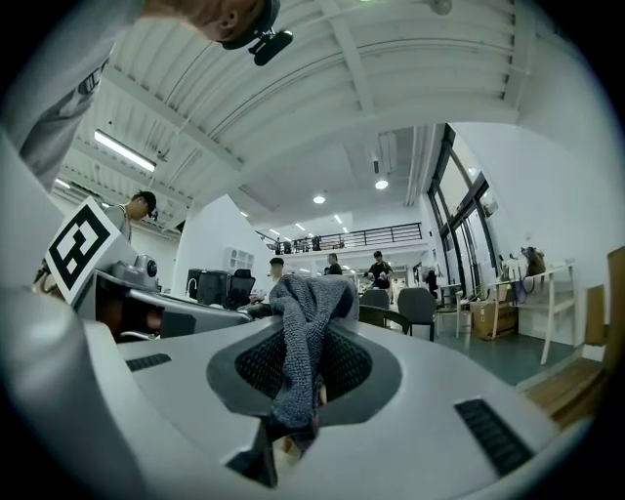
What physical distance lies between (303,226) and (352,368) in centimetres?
725.2

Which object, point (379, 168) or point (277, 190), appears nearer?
point (379, 168)

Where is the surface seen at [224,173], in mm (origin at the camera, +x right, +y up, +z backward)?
(-1451, 1206, -2120)

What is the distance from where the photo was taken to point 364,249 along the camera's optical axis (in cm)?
614.8

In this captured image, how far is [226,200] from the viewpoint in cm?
365.6

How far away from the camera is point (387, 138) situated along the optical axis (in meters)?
3.650

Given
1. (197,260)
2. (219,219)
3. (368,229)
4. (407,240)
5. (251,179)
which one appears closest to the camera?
(251,179)

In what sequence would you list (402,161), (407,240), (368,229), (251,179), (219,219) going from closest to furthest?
(251,179)
(219,219)
(402,161)
(407,240)
(368,229)

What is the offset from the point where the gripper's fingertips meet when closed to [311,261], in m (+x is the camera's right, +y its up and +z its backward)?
(0.020, -0.665, -6.446)

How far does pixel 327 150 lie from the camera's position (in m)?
4.317

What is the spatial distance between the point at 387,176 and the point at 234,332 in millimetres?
6577

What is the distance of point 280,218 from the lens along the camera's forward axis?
6.944 meters

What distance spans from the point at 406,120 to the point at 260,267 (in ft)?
17.034

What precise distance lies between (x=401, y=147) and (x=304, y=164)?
133.27 inches

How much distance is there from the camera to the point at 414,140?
3239 mm

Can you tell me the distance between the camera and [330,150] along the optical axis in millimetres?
4299

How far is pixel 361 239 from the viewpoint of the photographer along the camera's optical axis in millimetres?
6420

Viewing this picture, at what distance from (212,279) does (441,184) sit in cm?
680.1

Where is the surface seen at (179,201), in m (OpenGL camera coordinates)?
(-2.876, 0.954, -2.518)

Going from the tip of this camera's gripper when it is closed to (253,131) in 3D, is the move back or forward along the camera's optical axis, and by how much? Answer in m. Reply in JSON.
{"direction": "forward", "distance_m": 1.394}

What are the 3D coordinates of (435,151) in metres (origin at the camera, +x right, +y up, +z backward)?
(3.622, 2.723, -3.092)

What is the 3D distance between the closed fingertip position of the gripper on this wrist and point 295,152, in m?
1.920

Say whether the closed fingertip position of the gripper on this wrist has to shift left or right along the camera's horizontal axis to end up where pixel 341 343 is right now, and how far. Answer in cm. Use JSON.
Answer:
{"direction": "right", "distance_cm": 2.4}

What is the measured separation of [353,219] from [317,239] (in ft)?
6.359

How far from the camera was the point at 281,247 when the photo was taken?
7.460 meters

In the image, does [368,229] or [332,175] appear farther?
[368,229]

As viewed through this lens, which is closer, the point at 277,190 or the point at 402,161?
the point at 402,161
